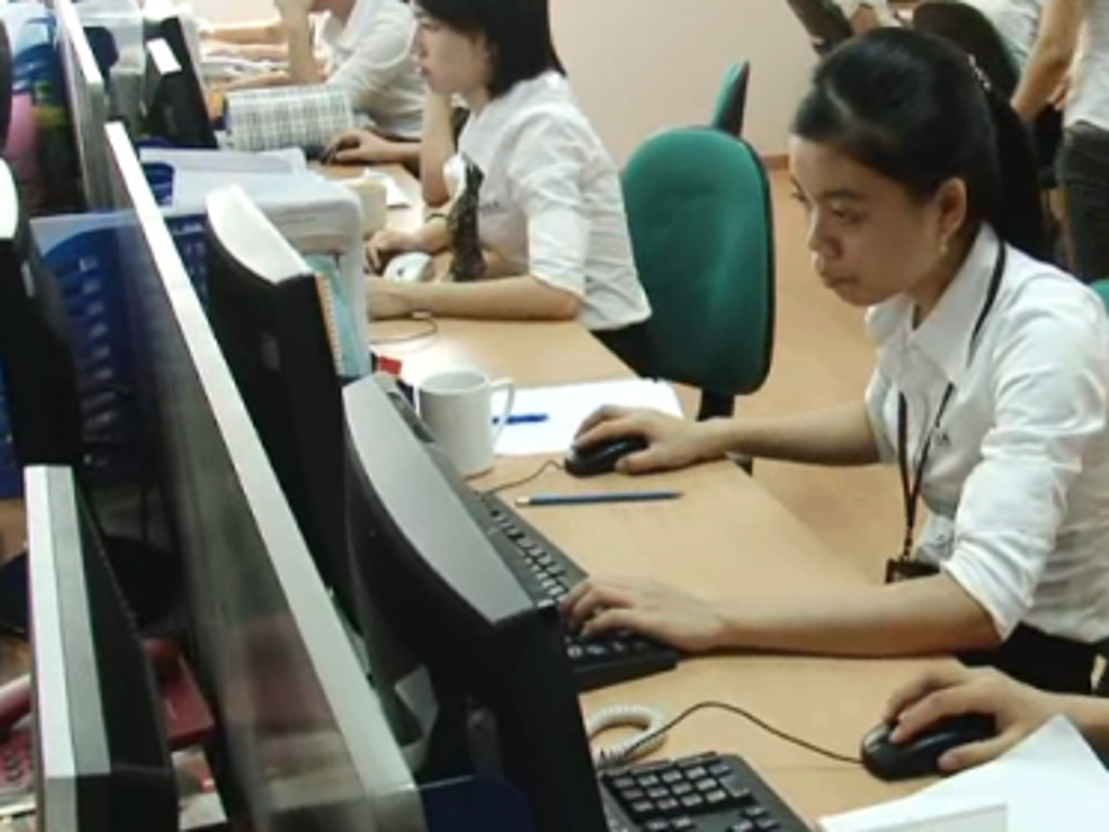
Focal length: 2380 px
(1) Roughly how far is the black computer monitor at (46,384) from the black lanyard at (935,426) in the actual scene? [feet]
Solution: 2.9ft
(2) Roughly how far is point (935,468) from point (929,84) in the actual scene? [feet]
Solution: 1.3ft
(3) Roughly how far is point (396,491) from point (822,643) in the actual scene? [feet]
Solution: 2.3ft
(4) How far does the camera sit from the black lanyard at (935,426)? [feet]
Solution: 7.9ft
(5) Okay, point (396,491) versus the black computer monitor at (46,384): which one's closer to the camera?
Solution: point (396,491)
(6) Along the viewing direction, how far away is point (822,643)? [feet]
Solution: 7.0ft
